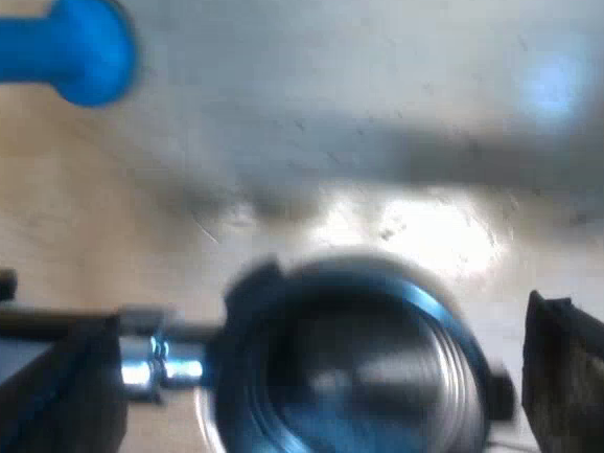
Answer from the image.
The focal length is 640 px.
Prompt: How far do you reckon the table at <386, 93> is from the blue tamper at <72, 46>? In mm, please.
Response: 132

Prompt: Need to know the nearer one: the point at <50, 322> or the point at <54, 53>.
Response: point at <50, 322>

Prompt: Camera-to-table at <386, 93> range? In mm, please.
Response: 238

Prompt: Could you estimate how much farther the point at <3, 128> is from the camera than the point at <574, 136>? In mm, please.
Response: 121

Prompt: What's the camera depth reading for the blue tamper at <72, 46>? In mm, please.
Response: 269

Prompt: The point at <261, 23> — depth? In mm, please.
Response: 252

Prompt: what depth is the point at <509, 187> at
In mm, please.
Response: 228

